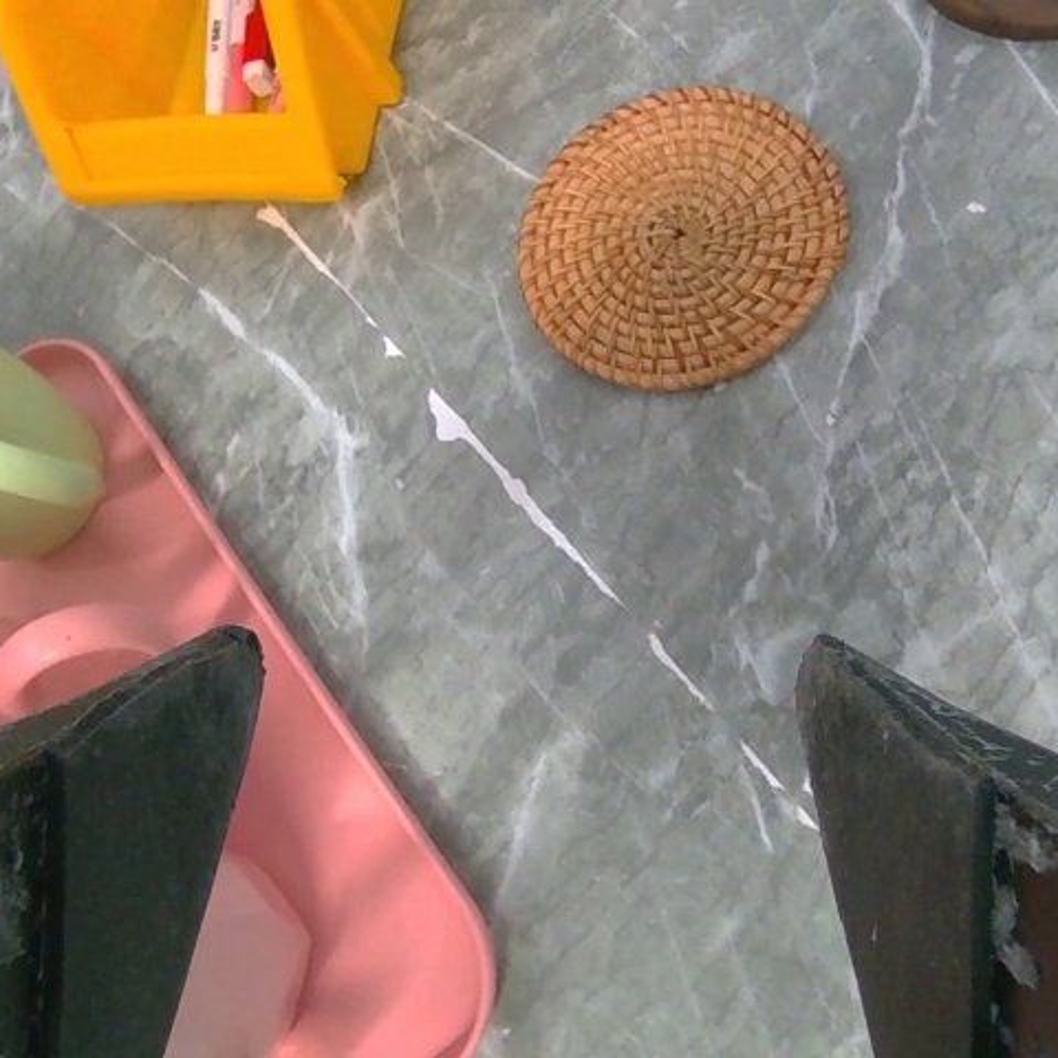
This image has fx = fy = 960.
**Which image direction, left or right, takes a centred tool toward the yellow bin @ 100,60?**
left

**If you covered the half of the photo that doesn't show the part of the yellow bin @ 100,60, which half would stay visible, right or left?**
left

